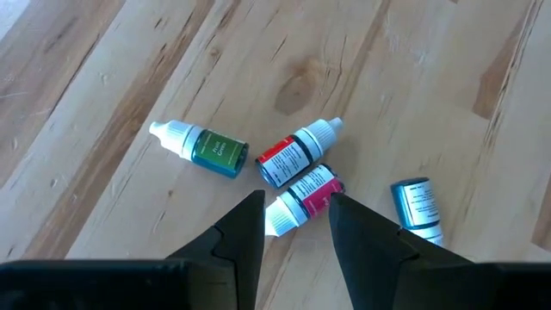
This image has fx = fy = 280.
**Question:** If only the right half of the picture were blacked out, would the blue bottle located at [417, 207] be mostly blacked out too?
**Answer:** yes

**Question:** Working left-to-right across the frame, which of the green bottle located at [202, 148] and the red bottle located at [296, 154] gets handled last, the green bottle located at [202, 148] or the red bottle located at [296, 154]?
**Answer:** the red bottle

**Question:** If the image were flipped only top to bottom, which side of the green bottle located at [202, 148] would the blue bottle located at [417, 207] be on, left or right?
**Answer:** right

